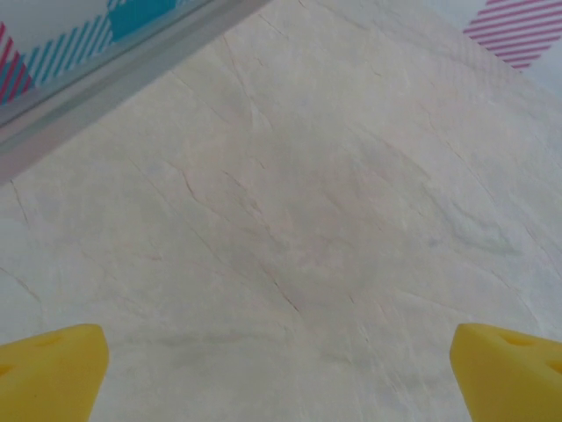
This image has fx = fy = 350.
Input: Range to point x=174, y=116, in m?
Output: About 0.263 m.
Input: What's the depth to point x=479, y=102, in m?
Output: About 0.361 m.
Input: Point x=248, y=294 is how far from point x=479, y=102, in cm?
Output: About 32.0 cm.
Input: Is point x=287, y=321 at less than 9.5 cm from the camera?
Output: No.
